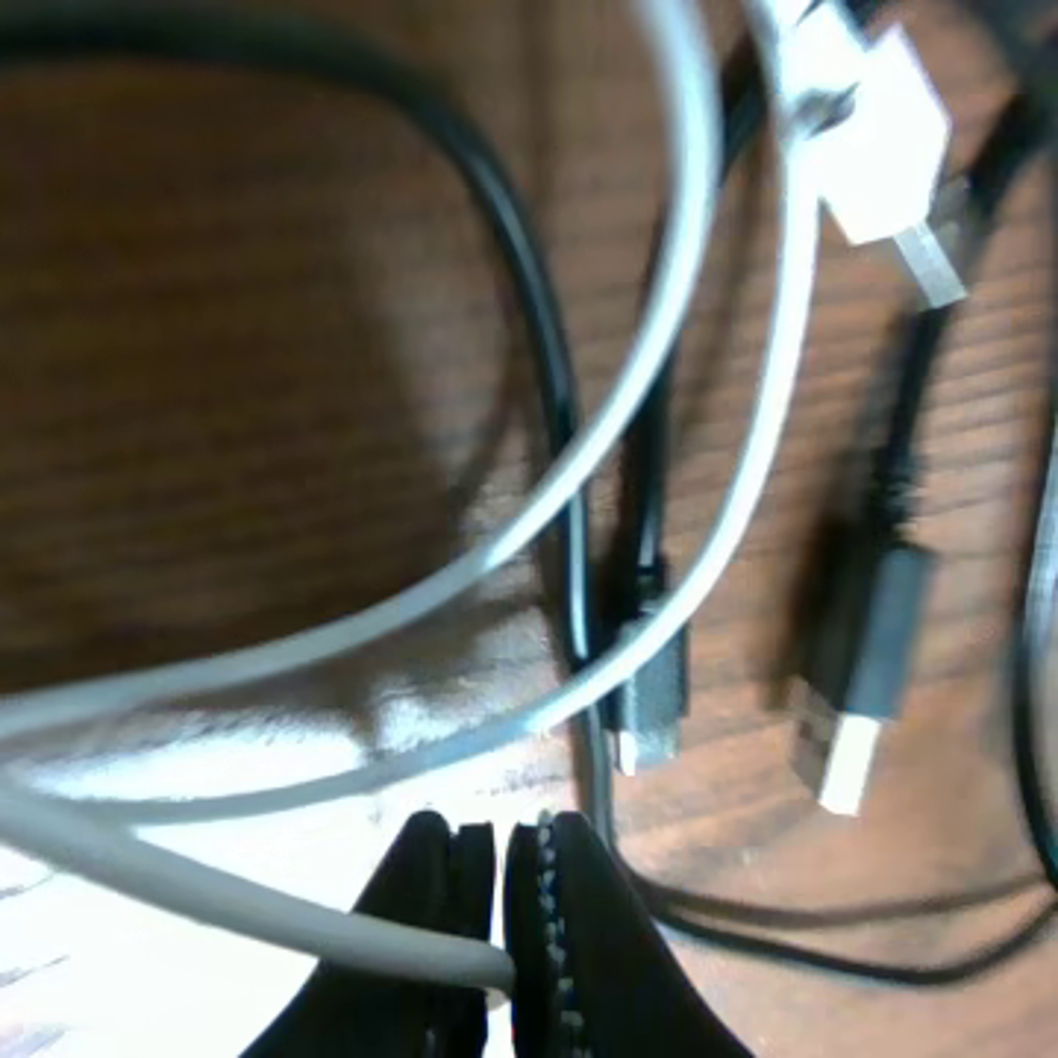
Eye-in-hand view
**Question:** Could you tell me whether the plug at (877, 568) would fit into a gap 3 cm wide? Return a boolean.
**Answer:** true

